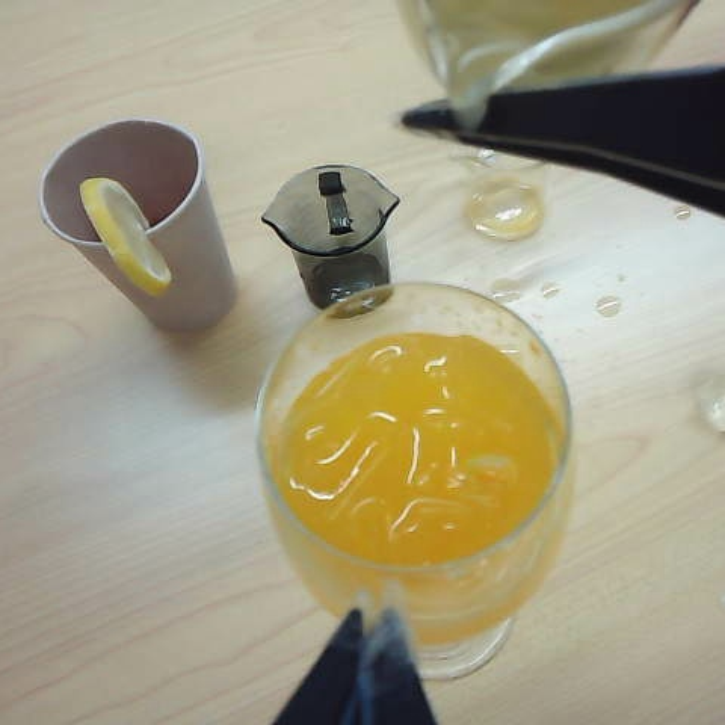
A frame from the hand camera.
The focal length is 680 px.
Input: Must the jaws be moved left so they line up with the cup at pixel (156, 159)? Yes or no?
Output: yes
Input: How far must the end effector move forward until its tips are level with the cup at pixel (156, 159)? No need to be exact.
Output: 11 in
